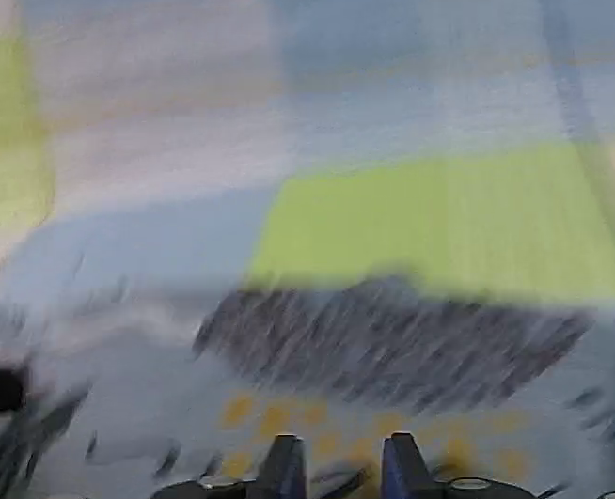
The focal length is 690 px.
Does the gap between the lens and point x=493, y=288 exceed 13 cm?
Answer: yes
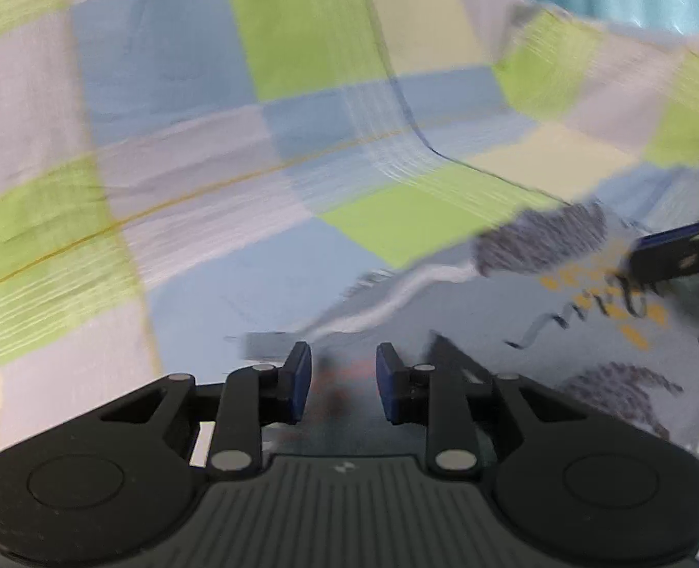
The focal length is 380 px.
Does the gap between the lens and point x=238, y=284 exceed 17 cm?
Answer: yes
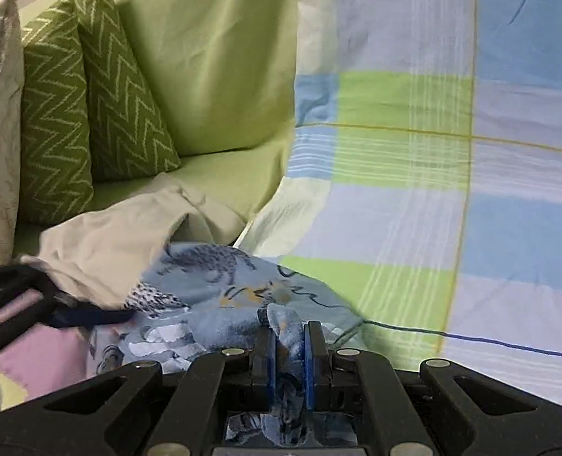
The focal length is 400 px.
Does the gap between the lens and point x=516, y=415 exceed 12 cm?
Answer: no
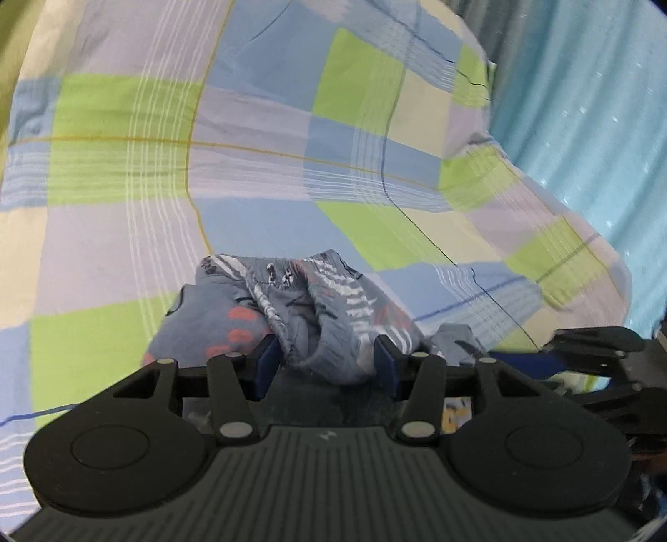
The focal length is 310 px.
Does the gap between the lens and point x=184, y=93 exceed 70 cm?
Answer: no
